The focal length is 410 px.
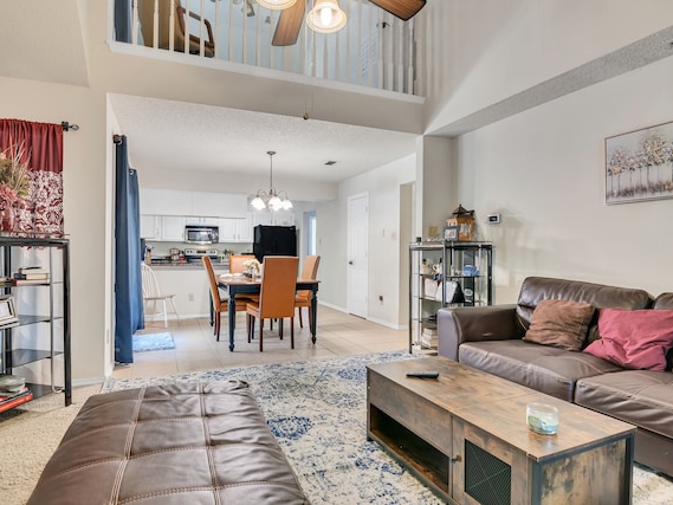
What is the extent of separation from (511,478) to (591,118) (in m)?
2.90

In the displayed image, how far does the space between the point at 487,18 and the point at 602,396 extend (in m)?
3.28

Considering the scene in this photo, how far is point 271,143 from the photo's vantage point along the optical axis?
4.83 meters

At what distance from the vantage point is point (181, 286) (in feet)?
21.2

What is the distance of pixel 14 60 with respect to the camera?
9.58 feet

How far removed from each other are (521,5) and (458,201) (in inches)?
76.5

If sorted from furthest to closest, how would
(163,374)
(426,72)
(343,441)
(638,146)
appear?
(426,72) → (163,374) → (638,146) → (343,441)

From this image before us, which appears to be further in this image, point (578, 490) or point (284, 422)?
point (284, 422)

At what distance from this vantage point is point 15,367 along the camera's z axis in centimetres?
287

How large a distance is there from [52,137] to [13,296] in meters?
1.22

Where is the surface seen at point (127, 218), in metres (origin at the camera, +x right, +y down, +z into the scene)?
(-1.98, -0.32, 3.88)

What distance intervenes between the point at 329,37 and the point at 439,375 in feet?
14.4

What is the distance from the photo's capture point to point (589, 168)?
316cm

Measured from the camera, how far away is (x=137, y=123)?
13.5ft

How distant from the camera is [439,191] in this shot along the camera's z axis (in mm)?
4562

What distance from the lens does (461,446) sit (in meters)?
1.62

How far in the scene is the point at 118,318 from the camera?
384 centimetres

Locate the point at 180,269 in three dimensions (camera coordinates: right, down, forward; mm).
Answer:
(-2469, 262, 6483)

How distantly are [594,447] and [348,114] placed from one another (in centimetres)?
351

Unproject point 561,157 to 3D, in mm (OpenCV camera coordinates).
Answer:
(1903, -801, 3380)

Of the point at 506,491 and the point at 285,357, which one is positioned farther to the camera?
the point at 285,357

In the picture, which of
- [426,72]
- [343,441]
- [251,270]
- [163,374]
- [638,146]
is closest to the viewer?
[343,441]

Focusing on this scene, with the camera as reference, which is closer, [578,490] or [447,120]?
[578,490]
